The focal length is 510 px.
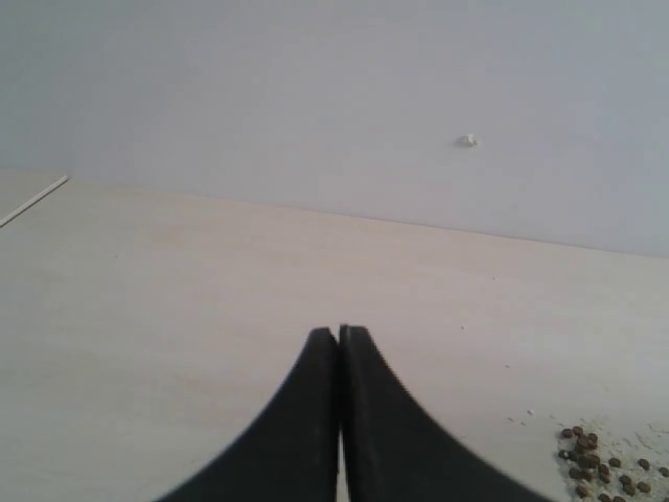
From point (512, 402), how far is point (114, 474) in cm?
30.2

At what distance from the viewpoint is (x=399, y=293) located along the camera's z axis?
21.71 inches

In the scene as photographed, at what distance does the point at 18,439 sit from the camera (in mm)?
334

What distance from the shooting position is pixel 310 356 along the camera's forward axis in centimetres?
10.0

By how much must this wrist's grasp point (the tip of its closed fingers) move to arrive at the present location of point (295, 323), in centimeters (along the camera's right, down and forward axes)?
(-3.7, 5.8, 36.0)

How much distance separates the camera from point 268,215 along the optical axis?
0.681m

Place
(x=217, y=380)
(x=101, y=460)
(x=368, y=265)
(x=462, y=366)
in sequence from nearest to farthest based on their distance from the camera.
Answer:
(x=101, y=460), (x=217, y=380), (x=462, y=366), (x=368, y=265)

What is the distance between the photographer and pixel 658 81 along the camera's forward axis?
617 mm

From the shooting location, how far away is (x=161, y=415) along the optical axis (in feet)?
1.200

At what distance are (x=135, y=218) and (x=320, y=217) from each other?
234 millimetres

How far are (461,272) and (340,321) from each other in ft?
0.636

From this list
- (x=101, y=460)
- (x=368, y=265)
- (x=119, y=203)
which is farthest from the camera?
(x=119, y=203)

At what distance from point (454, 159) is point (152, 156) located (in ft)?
1.296

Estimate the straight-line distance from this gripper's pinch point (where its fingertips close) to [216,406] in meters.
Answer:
0.291

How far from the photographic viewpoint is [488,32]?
592 mm

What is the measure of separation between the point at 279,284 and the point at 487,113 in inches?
13.23

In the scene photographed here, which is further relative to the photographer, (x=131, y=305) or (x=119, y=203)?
(x=119, y=203)

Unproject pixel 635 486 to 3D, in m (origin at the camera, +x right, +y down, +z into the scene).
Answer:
(0.211, 0.181, 0.362)

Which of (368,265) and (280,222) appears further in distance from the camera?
(280,222)

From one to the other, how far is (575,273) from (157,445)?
1.737ft

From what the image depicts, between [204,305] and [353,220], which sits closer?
[204,305]

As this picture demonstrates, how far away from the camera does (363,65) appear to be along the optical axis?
0.612m

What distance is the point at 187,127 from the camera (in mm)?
655

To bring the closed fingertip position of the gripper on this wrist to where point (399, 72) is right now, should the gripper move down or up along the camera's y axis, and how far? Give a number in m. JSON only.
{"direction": "up", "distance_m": 0.217}

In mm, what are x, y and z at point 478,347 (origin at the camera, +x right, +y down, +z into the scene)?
(137, 113, 485)

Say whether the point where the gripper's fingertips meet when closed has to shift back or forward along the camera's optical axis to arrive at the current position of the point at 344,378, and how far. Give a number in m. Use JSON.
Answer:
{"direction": "back", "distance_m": 0.026}

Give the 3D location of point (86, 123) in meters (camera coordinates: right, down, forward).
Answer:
(-0.311, -0.131, 0.656)
